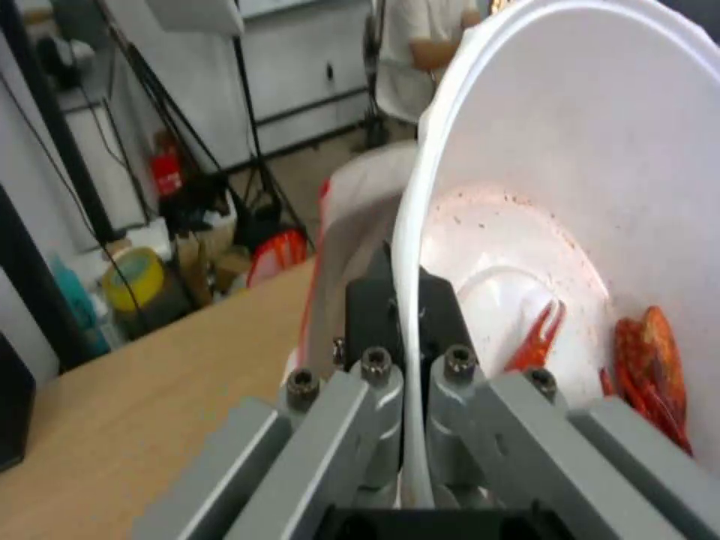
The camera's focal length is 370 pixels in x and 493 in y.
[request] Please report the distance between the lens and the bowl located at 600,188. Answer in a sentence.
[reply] The bowl located at 600,188 appears at a camera distance of 0.21 m.
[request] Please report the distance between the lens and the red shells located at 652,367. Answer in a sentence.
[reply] The red shells located at 652,367 appears at a camera distance of 0.20 m.
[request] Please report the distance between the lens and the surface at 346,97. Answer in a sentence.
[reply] The surface at 346,97 appears at a camera distance of 2.75 m.
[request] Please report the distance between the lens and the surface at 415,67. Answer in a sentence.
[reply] The surface at 415,67 appears at a camera distance of 1.84 m.
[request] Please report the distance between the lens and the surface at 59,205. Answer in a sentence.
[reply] The surface at 59,205 appears at a camera distance of 1.05 m.
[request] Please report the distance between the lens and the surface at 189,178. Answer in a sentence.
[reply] The surface at 189,178 appears at a camera distance of 2.29 m.
